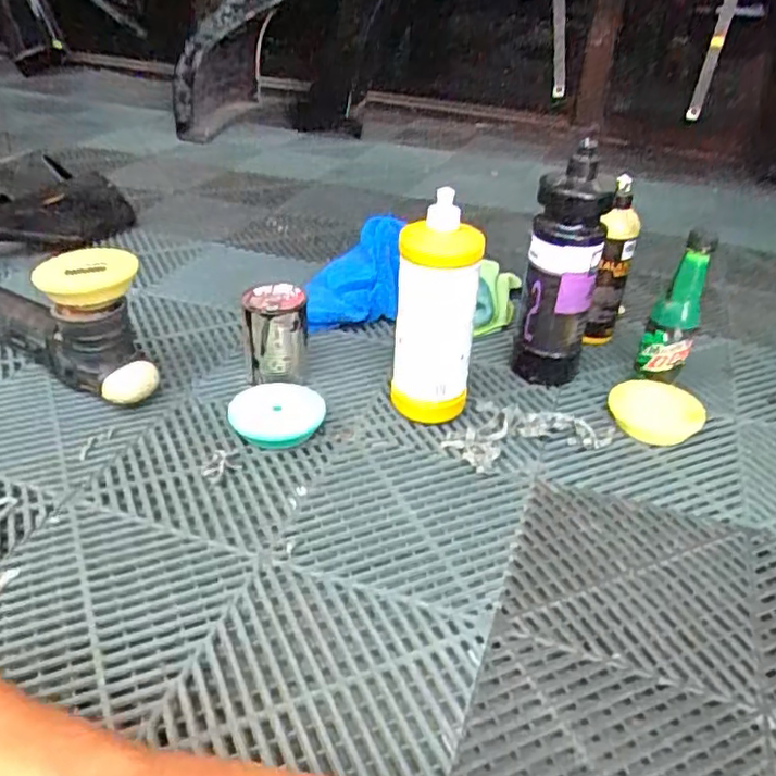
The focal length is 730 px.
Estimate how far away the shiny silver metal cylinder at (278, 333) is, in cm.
85.1
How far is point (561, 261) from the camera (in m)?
0.81
